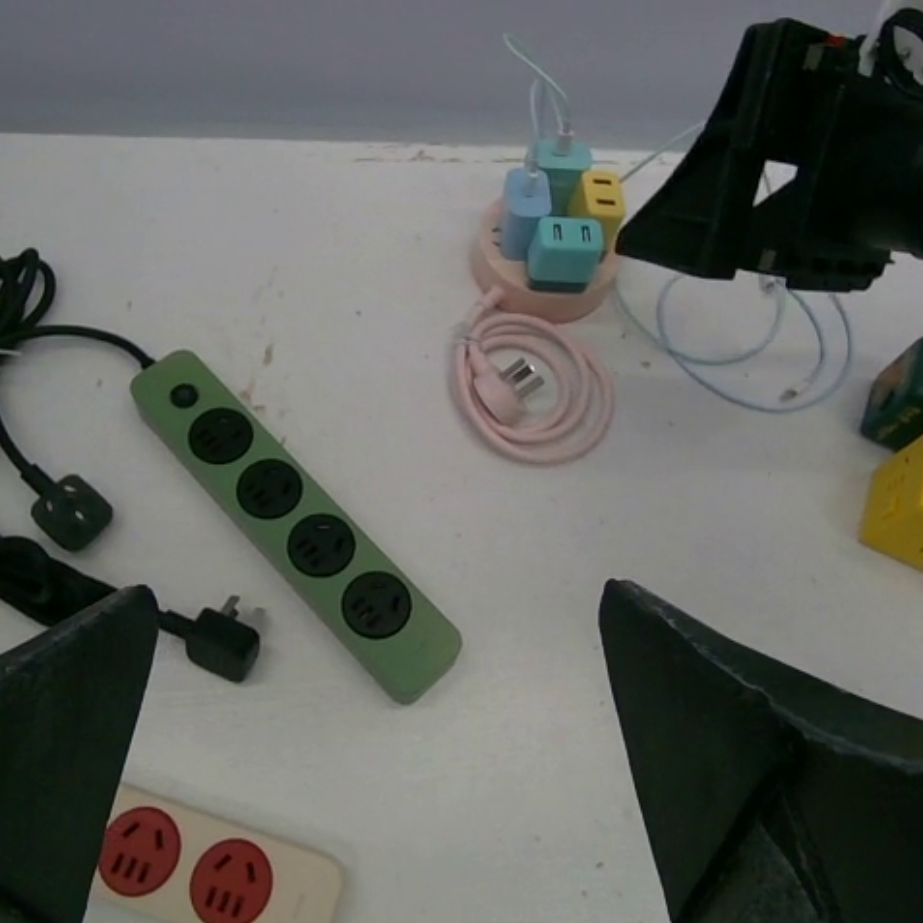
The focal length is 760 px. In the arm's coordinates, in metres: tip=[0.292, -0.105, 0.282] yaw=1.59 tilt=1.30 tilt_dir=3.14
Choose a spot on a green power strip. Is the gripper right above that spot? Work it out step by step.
Green power strip: at (382, 618)
Spot straight below the gripper: (367, 751)
Offset right in the picture ≈ 0.006 m
Offset up in the picture ≈ 0.062 m
Picture right, in the arm's axes = (cos(yaw), sin(yaw)) = (cos(1.59), sin(1.59)) = (-0.019, 1.000)
Picture up, in the arm's axes = (-sin(yaw), cos(yaw)) = (-1.000, -0.019)
Move = offset right · picture right + offset up · picture up = 0.006 · (-0.019, 1.000) + 0.062 · (-1.000, -0.019) = (-0.062, 0.005) m
Target = tip + move = (0.292, -0.105) + (-0.062, 0.005) = (0.230, -0.100) m
Distance to move = √((-0.062)² + 0.005²) = 0.062 m
Lined up (within 0.02 m)? 0.062 ≥ 0.02, so no
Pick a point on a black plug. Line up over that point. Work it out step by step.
Black plug: at (72, 513)
Spot straight below the gripper: (367, 751)
Offset right in the picture ≈ -0.164 m
Offset up in the picture ≈ 0.118 m
Picture right, in the arm's axes = (cos(yaw), sin(yaw)) = (cos(1.59), sin(1.59)) = (-0.019, 1.000)
Picture up, in the arm's axes = (-sin(yaw), cos(yaw)) = (-1.000, -0.019)
Move = offset right · picture right + offset up · picture up = -0.164 · (-0.019, 1.000) + 0.118 · (-1.000, -0.019) = (-0.115, -0.166) m
Target = tip + move = (0.292, -0.105) + (-0.115, -0.166) = (0.177, -0.271) m
Distance to move = √((-0.115)² + (-0.166)²) = 0.202 m
Lined up already (within 0.02 m)? 0.202 ≥ 0.02, so no
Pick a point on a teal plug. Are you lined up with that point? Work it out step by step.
Teal plug: at (562, 159)
Spot straight below the gripper: (367, 751)
Offset right in the picture ≈ 0.118 m
Offset up in the picture ≈ 0.358 m
Picture right, in the arm's axes = (cos(yaw), sin(yaw)) = (cos(1.59), sin(1.59)) = (-0.019, 1.000)
Picture up, in the arm's axes = (-sin(yaw), cos(yaw)) = (-1.000, -0.019)
Move = offset right · picture right + offset up · picture up = 0.118 · (-0.019, 1.000) + 0.358 · (-1.000, -0.019) = (-0.360, 0.111) m
Target = tip + move = (0.292, -0.105) + (-0.360, 0.111) = (-0.068, 0.006) m
Distance to move = √((-0.360)² + 0.111²) = 0.377 m
Lined up (within 0.02 m)? 0.377 ≥ 0.02, so no
